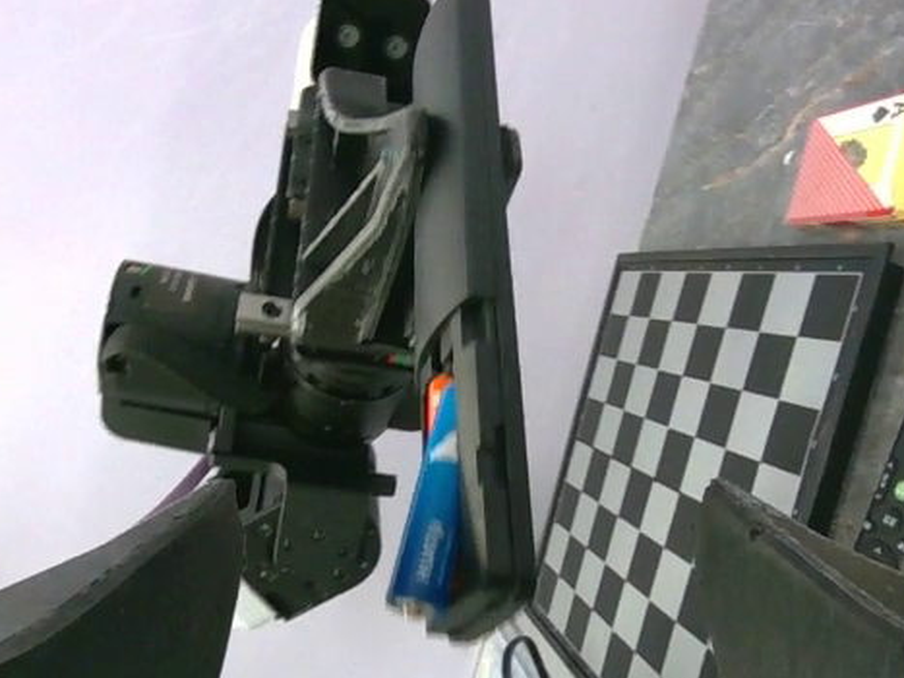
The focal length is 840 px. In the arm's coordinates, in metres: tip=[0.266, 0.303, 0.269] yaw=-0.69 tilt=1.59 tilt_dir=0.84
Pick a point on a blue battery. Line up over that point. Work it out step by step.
Blue battery: at (430, 543)
Going straight down, the gripper lands at: (467, 495)
Offset right in the picture ≈ 0.003 m
Offset up in the picture ≈ -0.013 m
Picture right, in the arm's axes = (cos(yaw), sin(yaw)) = (cos(-0.69), sin(-0.69)) = (0.771, -0.637)
Picture up, in the arm's axes = (-sin(yaw), cos(yaw)) = (0.637, 0.771)
Move = offset right × picture right + offset up × picture up = 0.003 × (0.771, -0.637) + (-0.013) × (0.637, 0.771) = (-0.006, -0.012) m
Target = tip + move = (0.266, 0.303) + (-0.006, -0.012) = (0.260, 0.291) m
Distance to move = √((-0.006)² + (-0.012)²) = 0.013 m
Lined up before the move (within 0.02 m)? 0.013 < 0.02, so yes
